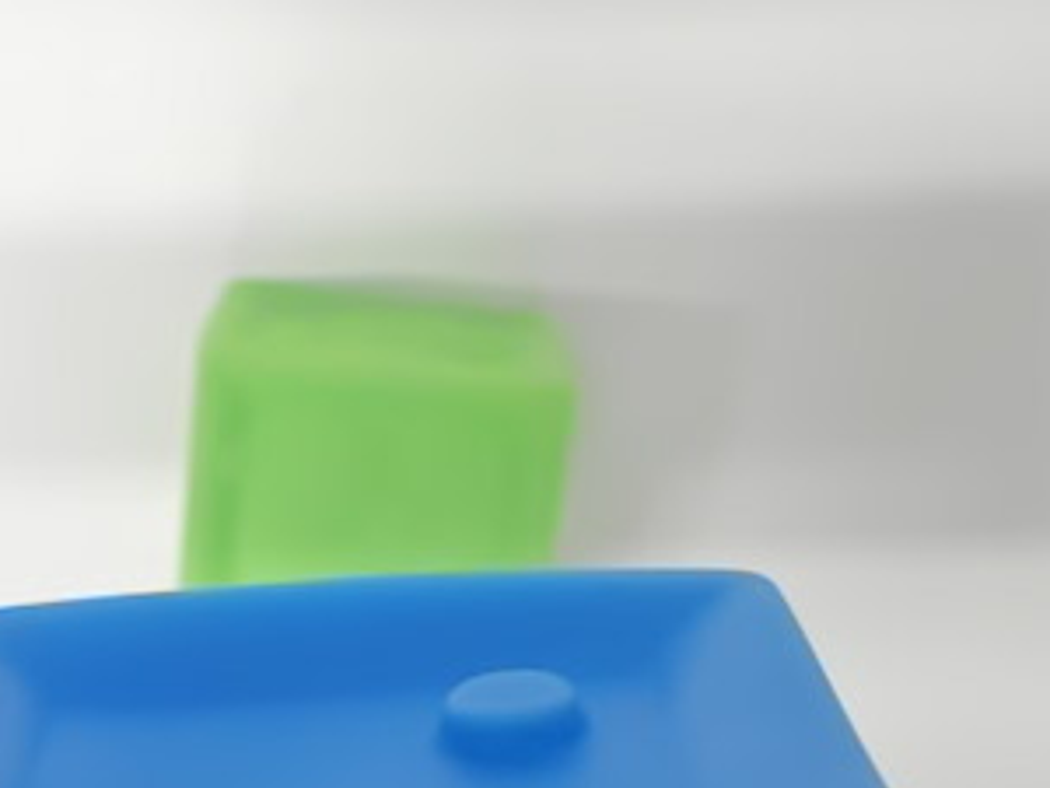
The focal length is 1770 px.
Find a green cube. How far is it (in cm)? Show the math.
Pixel: (379, 432)
Edge pixels: (193, 429), (566, 454)
Size in the image = √((566 − 193)² + (454 − 429)²) = 374 px
Actual size ≈ 5.4 cm
Distance = focal length × actual size ÷ size in the image = 1770 × 5.4 ÷ 374 = 25.6 cm
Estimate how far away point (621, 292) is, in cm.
29.6
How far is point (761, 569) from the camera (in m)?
0.313
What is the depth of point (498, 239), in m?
0.293
